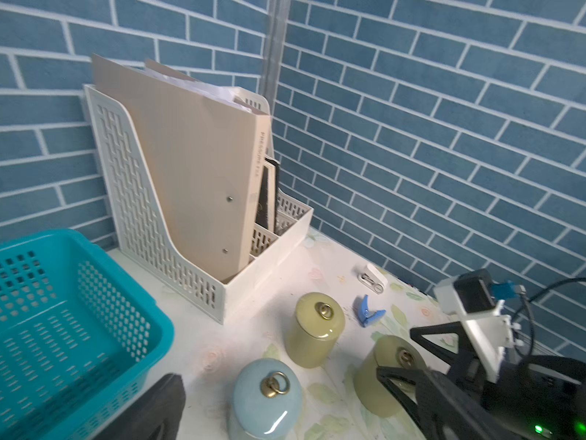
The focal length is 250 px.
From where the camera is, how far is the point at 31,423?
27.1cm

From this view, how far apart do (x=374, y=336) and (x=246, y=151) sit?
1.306 feet

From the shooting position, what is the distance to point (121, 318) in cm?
33.1

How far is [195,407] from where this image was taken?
0.316m

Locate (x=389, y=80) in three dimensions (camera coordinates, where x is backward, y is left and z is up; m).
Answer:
(-0.545, -0.210, 0.281)

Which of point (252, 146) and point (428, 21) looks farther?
point (428, 21)

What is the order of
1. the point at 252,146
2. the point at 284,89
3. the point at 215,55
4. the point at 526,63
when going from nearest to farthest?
the point at 252,146, the point at 526,63, the point at 215,55, the point at 284,89

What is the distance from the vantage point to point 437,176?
0.556 metres

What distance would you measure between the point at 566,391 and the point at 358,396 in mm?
249

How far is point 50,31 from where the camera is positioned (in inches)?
13.20

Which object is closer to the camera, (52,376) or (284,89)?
(52,376)

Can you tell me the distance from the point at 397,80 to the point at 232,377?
0.613m

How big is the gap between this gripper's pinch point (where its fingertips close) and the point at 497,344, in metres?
0.243

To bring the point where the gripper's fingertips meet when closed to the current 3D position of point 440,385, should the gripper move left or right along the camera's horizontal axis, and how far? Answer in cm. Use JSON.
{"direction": "right", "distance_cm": 4.6}

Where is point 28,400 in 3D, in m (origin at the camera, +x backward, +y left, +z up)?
(-0.287, 0.314, -0.200)

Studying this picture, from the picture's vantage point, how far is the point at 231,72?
0.592 m

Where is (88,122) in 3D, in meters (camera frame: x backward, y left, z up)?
(-0.406, 0.321, 0.143)

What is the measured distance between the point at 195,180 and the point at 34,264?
0.815ft

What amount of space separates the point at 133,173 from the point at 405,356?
1.529ft

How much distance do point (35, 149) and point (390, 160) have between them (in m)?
0.646

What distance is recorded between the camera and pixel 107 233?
1.634ft

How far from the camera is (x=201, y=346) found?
0.381 m

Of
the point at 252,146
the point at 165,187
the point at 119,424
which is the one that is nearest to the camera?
the point at 119,424

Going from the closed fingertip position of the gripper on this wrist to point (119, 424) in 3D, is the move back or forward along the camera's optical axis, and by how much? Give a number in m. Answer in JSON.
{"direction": "back", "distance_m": 0.026}

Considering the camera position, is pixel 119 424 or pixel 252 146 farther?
pixel 252 146

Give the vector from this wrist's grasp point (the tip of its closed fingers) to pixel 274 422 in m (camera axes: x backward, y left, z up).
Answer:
(-0.154, 0.022, -0.142)

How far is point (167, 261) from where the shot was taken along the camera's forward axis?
421 millimetres
